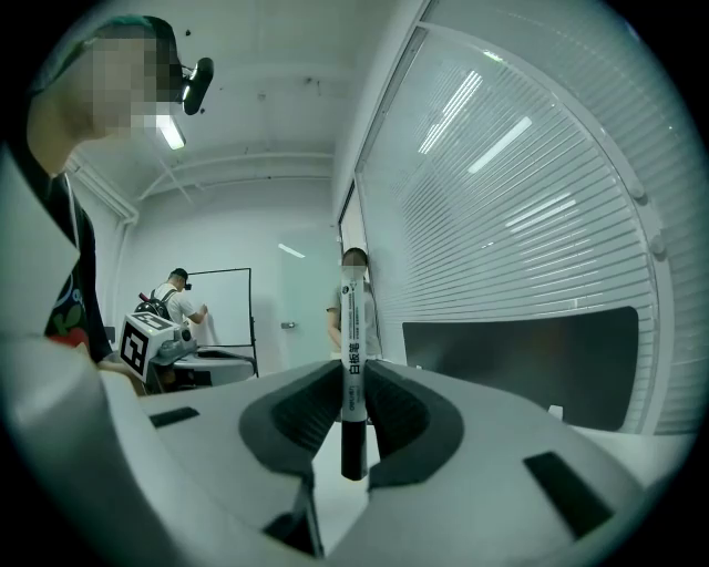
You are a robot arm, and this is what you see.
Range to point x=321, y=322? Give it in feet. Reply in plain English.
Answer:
The z-distance from the camera to point x=321, y=322 is 6.8ft.
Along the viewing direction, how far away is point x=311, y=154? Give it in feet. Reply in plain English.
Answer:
Seen from the camera, point x=311, y=154 lies at a depth of 7.1ft.
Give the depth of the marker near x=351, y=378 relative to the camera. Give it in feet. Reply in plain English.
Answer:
The estimated depth of the marker near x=351, y=378 from the camera is 0.3ft.
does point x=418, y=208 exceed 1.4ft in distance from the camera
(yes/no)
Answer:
yes
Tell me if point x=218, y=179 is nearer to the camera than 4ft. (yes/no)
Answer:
no
